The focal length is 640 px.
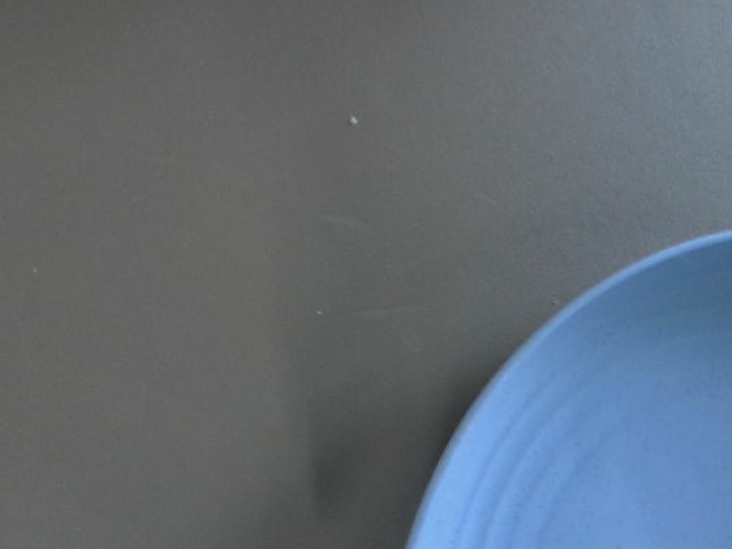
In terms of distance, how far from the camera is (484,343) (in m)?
0.190

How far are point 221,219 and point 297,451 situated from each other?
0.069 meters

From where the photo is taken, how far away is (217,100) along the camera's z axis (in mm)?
182

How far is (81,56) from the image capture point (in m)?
0.178

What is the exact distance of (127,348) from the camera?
0.577 ft

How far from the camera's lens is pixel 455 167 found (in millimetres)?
191

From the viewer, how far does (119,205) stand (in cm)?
17.7

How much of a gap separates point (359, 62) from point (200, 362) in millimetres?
99

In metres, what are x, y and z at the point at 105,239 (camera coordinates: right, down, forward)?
(-0.072, -0.010, 0.176)

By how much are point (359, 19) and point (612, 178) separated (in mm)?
92

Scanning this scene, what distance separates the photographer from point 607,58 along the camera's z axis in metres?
0.199

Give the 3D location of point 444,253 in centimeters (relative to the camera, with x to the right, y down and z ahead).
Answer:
(2.3, -0.6, 18.9)

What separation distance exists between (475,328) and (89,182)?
118 millimetres

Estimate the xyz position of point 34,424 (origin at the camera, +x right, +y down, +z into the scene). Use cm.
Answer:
(-8.9, 4.0, 17.2)

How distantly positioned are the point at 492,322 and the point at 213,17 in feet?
0.398

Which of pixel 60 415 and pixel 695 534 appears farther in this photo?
pixel 695 534

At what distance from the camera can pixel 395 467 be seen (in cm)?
18.4

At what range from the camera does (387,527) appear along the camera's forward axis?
18.3cm

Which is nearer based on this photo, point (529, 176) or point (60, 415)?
point (60, 415)

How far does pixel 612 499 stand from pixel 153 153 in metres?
0.168
